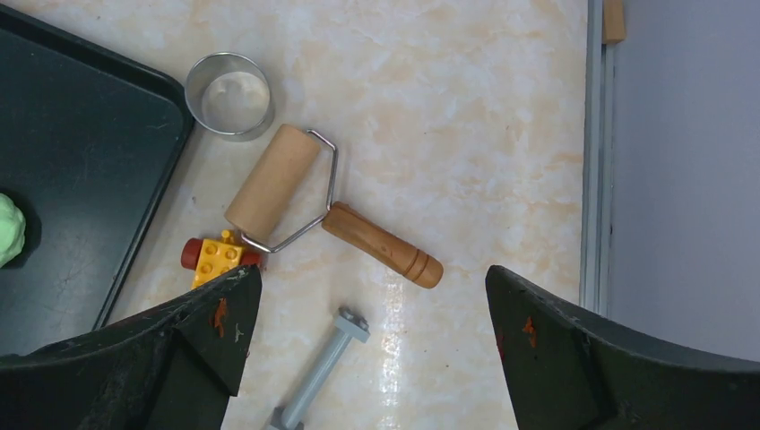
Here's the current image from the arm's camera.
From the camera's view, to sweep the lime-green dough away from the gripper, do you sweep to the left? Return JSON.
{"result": "yes"}
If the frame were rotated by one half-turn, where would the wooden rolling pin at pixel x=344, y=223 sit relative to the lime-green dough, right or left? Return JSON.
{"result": "left"}
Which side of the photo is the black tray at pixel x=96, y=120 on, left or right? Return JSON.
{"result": "left"}
